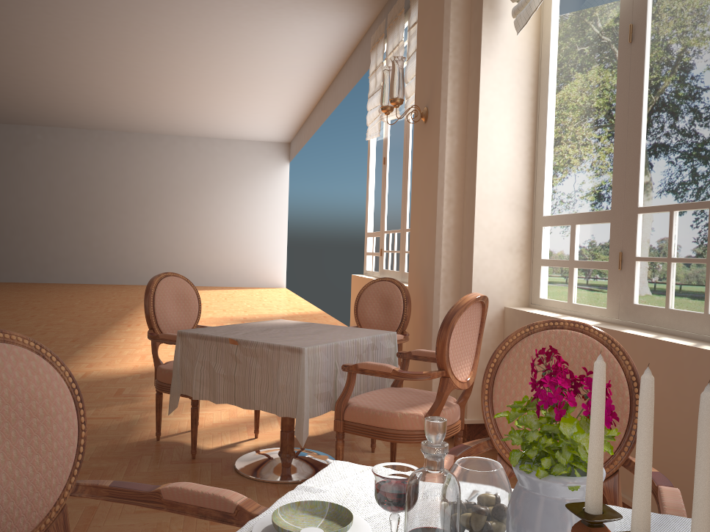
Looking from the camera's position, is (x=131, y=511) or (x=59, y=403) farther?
(x=131, y=511)

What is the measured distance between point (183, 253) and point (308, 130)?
17.8ft

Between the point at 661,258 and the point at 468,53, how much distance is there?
5.85ft

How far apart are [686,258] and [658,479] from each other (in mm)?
1298

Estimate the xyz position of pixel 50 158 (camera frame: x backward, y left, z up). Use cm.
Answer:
(-1671, 779, 276)

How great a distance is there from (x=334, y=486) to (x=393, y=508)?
360 millimetres

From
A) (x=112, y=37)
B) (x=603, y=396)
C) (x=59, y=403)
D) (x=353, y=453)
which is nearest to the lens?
(x=603, y=396)

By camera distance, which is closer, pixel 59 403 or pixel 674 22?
pixel 59 403

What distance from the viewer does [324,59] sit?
996 centimetres

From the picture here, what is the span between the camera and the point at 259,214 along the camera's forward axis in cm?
1783

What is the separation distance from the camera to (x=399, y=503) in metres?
0.79

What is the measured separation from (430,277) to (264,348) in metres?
1.39

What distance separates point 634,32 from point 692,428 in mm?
1691

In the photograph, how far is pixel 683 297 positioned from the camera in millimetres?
2496

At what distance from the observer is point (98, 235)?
17000 millimetres

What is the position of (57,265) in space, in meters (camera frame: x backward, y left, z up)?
(-16.82, 7.67, 0.02)

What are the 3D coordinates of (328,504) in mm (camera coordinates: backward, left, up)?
(-984, 40, -362)

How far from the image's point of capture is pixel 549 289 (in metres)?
3.51

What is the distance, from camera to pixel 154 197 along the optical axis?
56.6ft

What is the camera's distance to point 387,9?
759 cm

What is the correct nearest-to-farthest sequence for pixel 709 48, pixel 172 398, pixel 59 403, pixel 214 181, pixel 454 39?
pixel 59 403 < pixel 709 48 < pixel 172 398 < pixel 454 39 < pixel 214 181

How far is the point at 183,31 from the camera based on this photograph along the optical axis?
29.2ft

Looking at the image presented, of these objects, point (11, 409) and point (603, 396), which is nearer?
point (603, 396)
